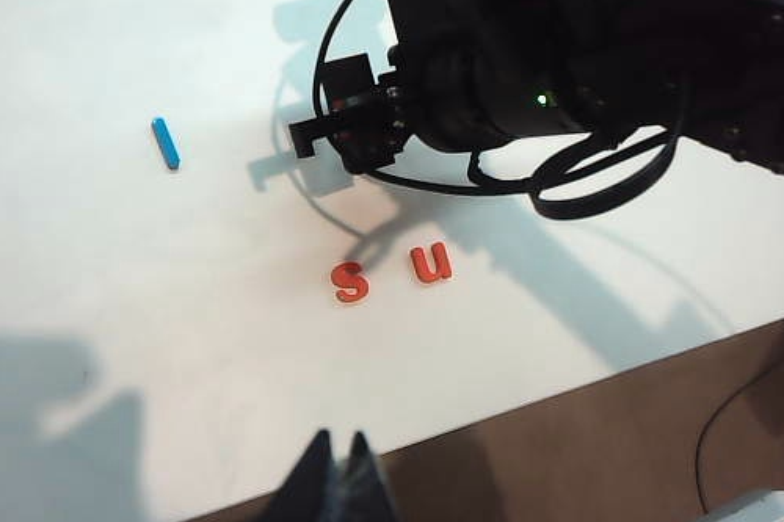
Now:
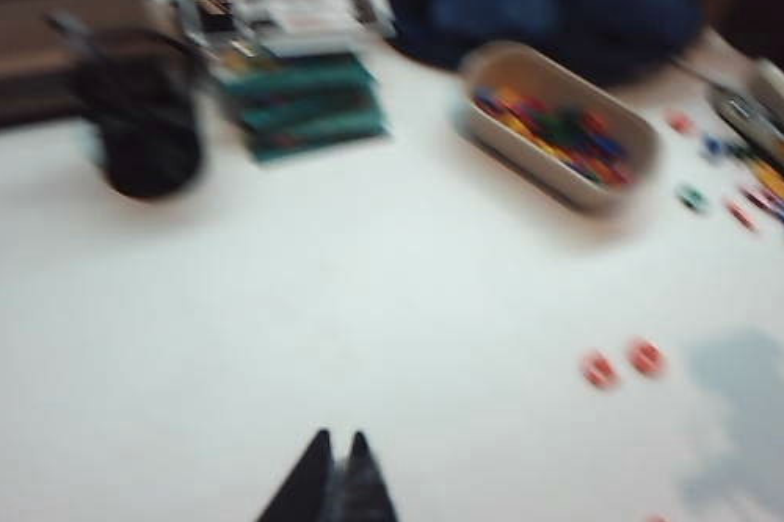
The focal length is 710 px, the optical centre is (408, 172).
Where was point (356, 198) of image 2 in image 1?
out of view
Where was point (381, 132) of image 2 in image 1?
out of view
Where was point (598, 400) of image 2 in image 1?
hidden
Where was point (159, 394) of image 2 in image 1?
out of view
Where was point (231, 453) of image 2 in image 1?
[73, 79]
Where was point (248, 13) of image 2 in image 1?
out of view
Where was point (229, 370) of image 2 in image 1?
out of view
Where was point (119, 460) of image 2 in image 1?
out of view
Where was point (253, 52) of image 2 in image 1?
out of view
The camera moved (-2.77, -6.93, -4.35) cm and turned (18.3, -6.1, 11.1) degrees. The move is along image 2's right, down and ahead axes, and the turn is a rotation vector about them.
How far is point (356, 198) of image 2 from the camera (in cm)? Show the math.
Match in image 1: out of view, so can't triangulate
Estimated depth ≈ 61.5 cm
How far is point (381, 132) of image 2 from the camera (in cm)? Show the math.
Match in image 1: out of view, so can't triangulate
Estimated depth ≈ 66.6 cm
